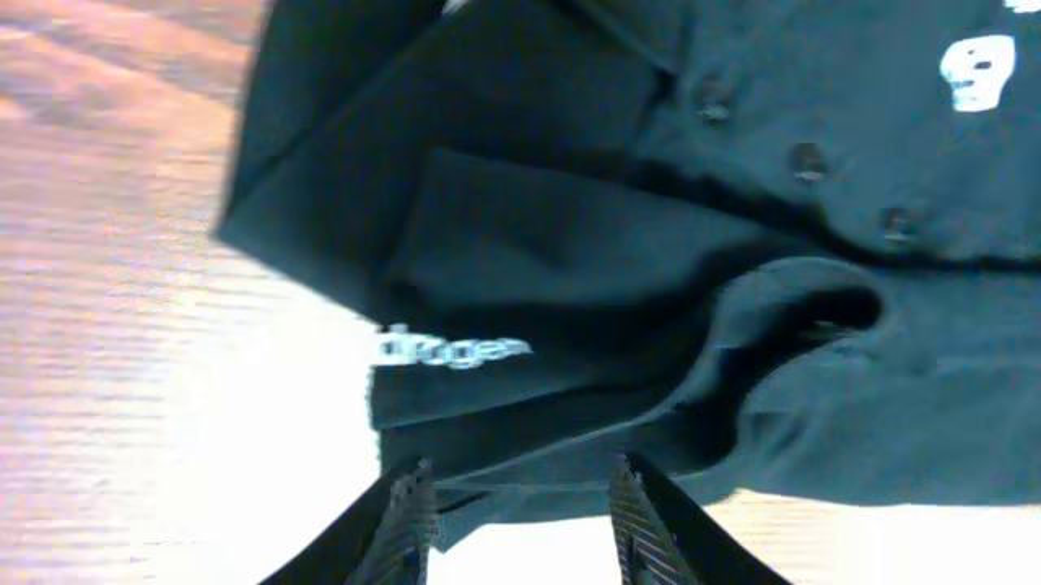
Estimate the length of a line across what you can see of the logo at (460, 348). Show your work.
Physical size ≈ 3.6 cm
Edges: (380, 345), (531, 351)
Apparent size = sqrt((531 - 380)^2 + (351 - 345)^2) = 151 px
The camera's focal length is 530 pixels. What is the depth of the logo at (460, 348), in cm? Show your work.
Depth = focal length * physical size / apparent size = 530 * 3.6 / 151 = 12.6 cm
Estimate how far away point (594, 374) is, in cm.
13.4
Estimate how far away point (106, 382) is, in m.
0.15
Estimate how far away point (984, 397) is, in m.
0.19
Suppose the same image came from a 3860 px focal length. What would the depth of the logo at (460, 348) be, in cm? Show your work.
Depth = focal length * physical size / apparent size = 3860 * 3.6 / 151 = 92.0 cm
